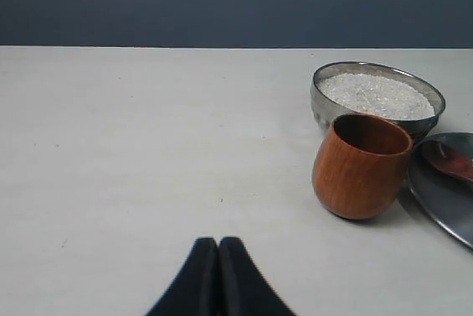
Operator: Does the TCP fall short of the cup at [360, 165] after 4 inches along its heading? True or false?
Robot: true
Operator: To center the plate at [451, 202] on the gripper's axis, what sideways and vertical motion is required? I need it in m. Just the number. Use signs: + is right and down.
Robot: [+0.219, +0.100]
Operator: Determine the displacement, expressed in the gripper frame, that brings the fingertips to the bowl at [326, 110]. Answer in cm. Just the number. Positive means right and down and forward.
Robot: [+11.5, +3.0, +31.3]
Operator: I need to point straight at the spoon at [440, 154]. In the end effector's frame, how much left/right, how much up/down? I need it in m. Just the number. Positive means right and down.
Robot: [+0.237, +0.077]
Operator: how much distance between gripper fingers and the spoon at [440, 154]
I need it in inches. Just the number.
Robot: 15.7
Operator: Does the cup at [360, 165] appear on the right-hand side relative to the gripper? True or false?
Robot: true
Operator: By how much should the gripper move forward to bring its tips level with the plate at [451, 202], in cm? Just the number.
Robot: 24.5
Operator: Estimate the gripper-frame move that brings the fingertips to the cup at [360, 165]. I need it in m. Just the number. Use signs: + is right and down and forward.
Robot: [+0.114, +0.047, +0.203]
